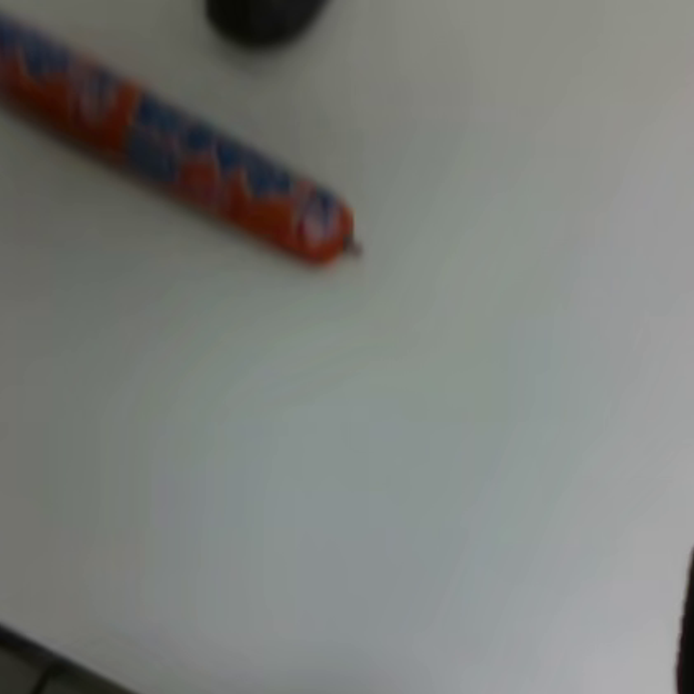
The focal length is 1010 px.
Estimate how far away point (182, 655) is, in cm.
36.7
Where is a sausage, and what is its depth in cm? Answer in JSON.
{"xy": [147, 137], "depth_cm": 35.3}
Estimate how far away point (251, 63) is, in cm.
37.6
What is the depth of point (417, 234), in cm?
37.2
